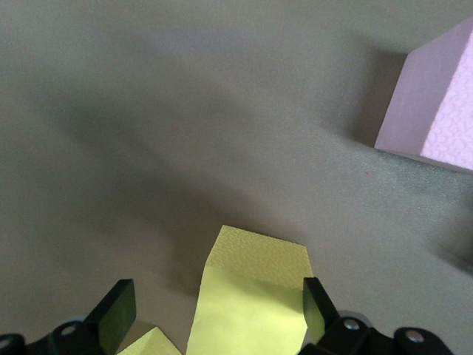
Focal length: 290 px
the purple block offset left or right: right by 93 mm
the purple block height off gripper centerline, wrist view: up by 87 mm
